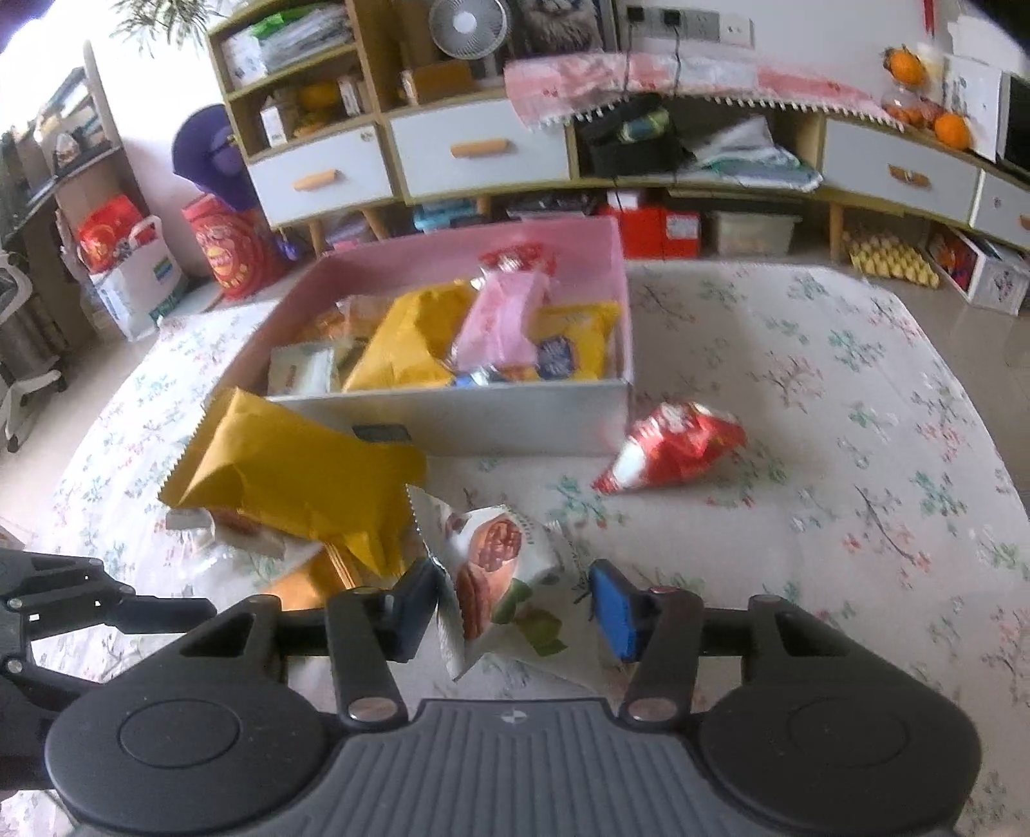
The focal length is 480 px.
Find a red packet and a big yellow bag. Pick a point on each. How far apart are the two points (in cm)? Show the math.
Red packet: pixel (676, 445), depth ≈ 19.6 cm
Big yellow bag: pixel (289, 469), depth ≈ 18.6 cm
Offset across the image ≈ 16.4 cm
Depth offset = 19.6 − 18.6 = 1.0 cm
Total distance = √(offset across the image² + depth offset²) = √(16.4² + 1.0²) = 16.4 cm
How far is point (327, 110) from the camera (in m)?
0.90
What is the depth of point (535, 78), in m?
0.73
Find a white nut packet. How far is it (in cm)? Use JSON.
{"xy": [502, 580], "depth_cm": 11.8}
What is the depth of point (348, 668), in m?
0.07
